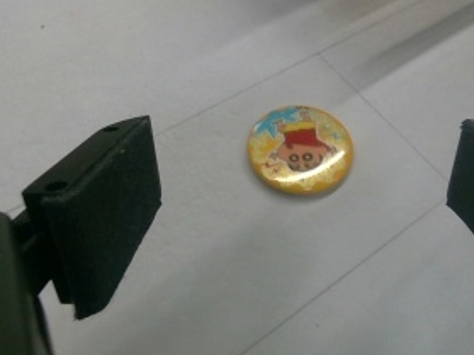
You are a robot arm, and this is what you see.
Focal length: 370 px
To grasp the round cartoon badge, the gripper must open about 0.04 m.
